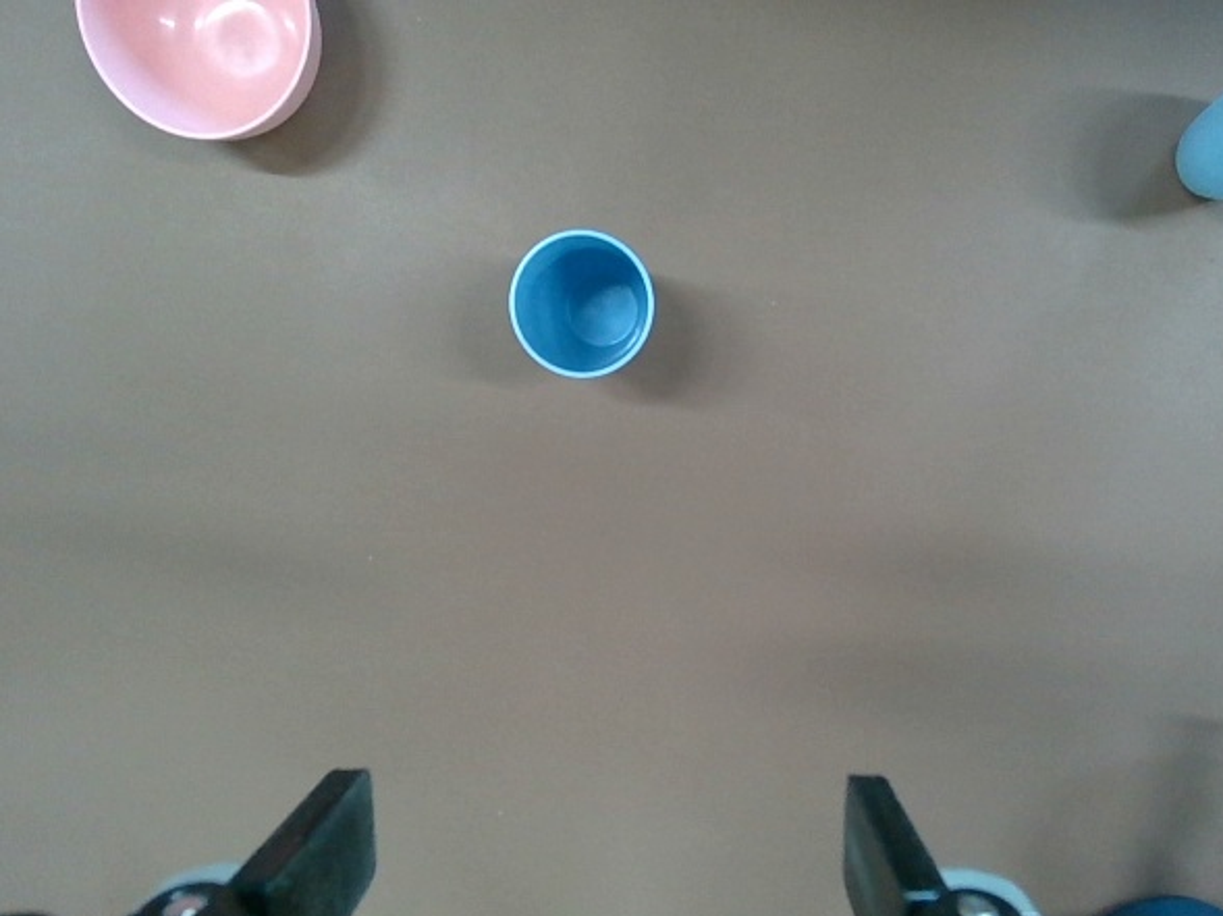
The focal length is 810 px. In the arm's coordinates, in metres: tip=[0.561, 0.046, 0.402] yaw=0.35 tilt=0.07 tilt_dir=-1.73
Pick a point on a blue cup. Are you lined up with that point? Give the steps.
Blue cup: at (584, 295)
Spot straight below the gripper: (668, 485)
Error right in the picture ≈ -0.054 m
Error up in the picture ≈ 0.129 m
Picture right, in the arm's axes = (cos(yaw), sin(yaw)) = (cos(0.35), sin(0.35)) = (0.939, 0.343)
Picture up, in the arm's axes = (-sin(yaw), cos(yaw)) = (-0.343, 0.939)
Move = error right × picture right + error up × picture up = -0.054 × (0.939, 0.343) + 0.129 × (-0.343, 0.939) = (-0.095, 0.103) m
Target = tip + move = (0.561, 0.046) + (-0.095, 0.103) = (0.466, 0.149) m
Distance to move = √((-0.095)² + 0.103²) = 0.140 m
Lined up (within 0.02 m)? 0.140 ≥ 0.02, so no
